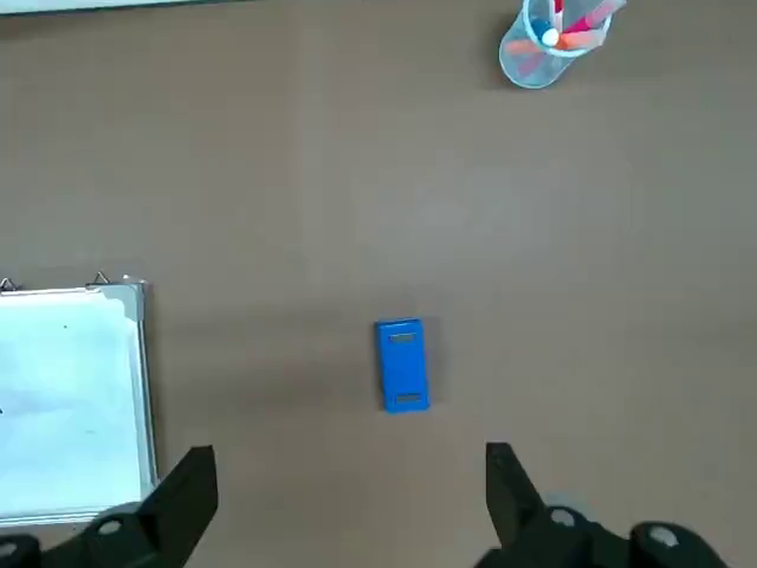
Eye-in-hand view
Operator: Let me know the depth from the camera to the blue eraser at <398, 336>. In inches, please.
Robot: 21.0 in
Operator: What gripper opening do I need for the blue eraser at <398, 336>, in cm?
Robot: 5.1 cm
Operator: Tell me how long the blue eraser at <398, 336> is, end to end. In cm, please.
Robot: 10.9 cm
